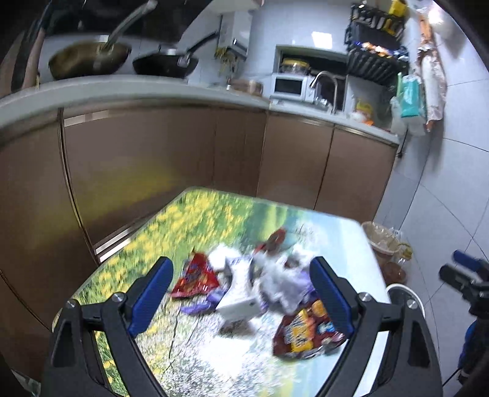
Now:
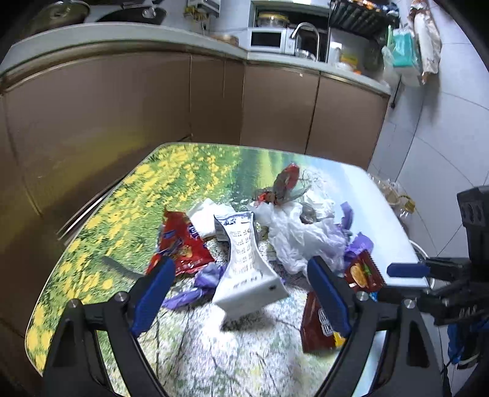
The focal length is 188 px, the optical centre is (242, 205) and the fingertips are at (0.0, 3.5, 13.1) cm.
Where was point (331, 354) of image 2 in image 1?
[293, 360]
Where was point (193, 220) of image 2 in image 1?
[210, 258]
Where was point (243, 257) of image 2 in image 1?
[239, 285]
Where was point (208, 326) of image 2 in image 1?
[210, 328]
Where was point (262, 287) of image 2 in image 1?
[245, 302]
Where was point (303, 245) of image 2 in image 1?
[280, 283]
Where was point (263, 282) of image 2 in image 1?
[247, 299]
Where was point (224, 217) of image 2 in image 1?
[232, 258]
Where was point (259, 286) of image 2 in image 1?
[244, 301]
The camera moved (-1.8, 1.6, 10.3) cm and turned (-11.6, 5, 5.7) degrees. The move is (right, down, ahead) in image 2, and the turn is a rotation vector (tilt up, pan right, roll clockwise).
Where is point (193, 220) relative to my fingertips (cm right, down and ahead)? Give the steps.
Match in image 1: (210, 258)
Lens distortion: small
Corrected for the turn = (210, 258) rotated by (11.6, -5, -5.7) degrees = (198, 223)
Shift in x = 198 - 193 = 5 px, too small to triangulate
Depth ~ 24.8 cm
Right of the camera = (x - centre x) * depth / focal length = (193 - 242) * 24.8 / 188 = -6.5 cm
Down from the camera = (y - centre y) * depth / focal length = (220 - 205) * 24.8 / 188 = 2.0 cm
Offset = (right, down, depth) - fingertips = (-6.5, 2.0, 24.8) - (0.0, 3.5, 13.1) = (-6.5, -1.5, 11.7) cm
Is that point where the fingertips would close? no
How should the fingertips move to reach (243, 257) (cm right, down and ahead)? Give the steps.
Match in image 1: (239, 285)
Lens distortion: too large to triangulate
Depth ~ 16.0 cm
Right of the camera = (x - centre x) * depth / focal length = (243 - 242) * 16.0 / 188 = 0.1 cm
Down from the camera = (y - centre y) * depth / focal length = (257 - 205) * 16.0 / 188 = 4.4 cm
Offset = (right, down, depth) - fingertips = (0.1, 4.4, 16.0) - (0.0, 3.5, 13.1) = (0.1, 0.9, 2.9) cm
Is that point where the fingertips would close? no
